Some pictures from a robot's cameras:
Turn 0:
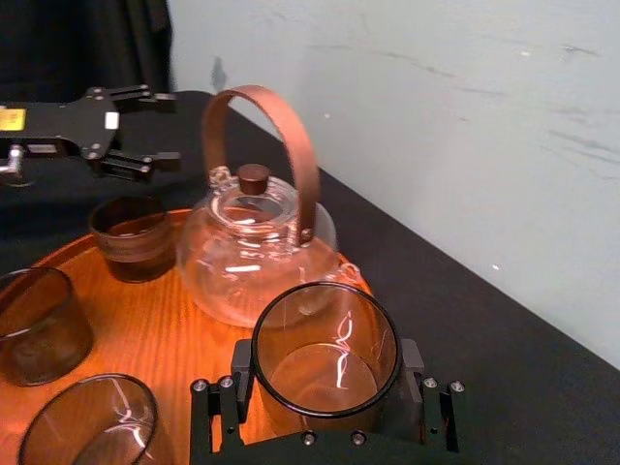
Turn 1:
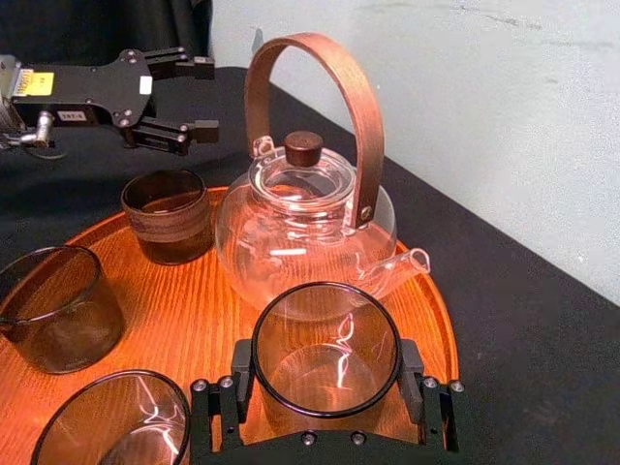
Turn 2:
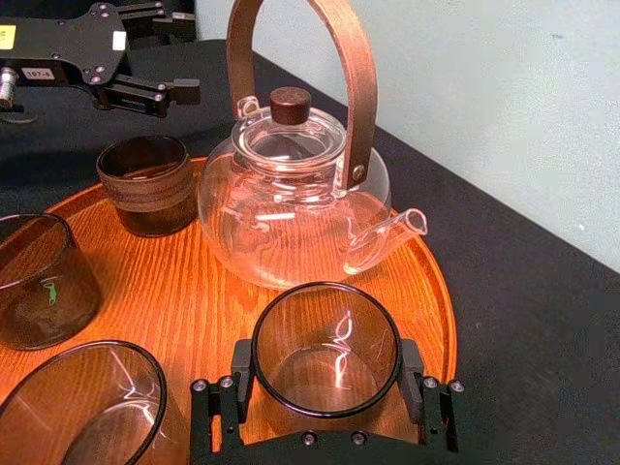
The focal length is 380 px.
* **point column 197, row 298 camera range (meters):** 0.27
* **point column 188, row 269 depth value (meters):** 0.29
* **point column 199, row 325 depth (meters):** 0.26
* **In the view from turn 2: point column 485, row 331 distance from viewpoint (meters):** 0.26
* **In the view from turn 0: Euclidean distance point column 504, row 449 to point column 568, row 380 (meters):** 0.09
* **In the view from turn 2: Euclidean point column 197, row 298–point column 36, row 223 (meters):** 0.12
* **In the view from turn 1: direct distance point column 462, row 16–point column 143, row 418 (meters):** 0.41
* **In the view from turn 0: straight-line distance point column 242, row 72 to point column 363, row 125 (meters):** 0.33
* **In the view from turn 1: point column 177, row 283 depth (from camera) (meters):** 0.32
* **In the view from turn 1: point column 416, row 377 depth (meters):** 0.16
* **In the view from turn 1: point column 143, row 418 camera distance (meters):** 0.22
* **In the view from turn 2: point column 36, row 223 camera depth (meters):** 0.25
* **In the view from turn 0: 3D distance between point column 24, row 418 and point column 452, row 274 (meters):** 0.38
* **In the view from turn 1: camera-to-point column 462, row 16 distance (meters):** 0.35
